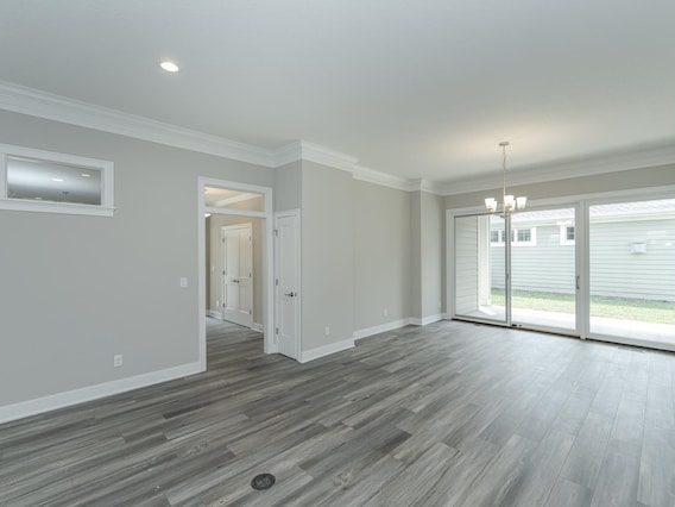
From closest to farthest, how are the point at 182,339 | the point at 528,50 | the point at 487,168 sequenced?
the point at 528,50 < the point at 182,339 < the point at 487,168

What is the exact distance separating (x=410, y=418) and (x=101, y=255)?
3682 mm

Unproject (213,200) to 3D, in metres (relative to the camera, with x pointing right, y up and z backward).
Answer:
(-3.01, 1.28, -7.77)

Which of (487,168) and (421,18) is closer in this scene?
(421,18)

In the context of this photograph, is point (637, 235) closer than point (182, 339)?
No

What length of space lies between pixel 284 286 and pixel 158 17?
3.50 m

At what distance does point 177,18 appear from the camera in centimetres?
216

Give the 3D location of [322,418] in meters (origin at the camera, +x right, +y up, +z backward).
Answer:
(-0.14, -1.58, -3.04)

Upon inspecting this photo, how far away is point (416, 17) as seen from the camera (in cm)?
213

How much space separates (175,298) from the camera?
408cm

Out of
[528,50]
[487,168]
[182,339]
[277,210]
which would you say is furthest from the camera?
[487,168]

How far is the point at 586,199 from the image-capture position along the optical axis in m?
5.63

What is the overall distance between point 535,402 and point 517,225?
168 inches

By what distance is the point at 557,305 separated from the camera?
20.0 feet

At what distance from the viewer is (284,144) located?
4646 millimetres

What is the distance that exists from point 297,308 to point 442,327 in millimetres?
3412

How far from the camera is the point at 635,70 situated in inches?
109

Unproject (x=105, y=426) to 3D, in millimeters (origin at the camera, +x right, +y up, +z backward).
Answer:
(-2113, -1576, -2930)

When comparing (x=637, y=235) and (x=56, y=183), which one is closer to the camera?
(x=56, y=183)

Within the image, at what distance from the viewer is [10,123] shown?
312 cm

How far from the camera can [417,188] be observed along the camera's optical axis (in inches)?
269

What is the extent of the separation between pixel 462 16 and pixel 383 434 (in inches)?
128

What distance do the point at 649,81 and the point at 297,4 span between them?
329 cm
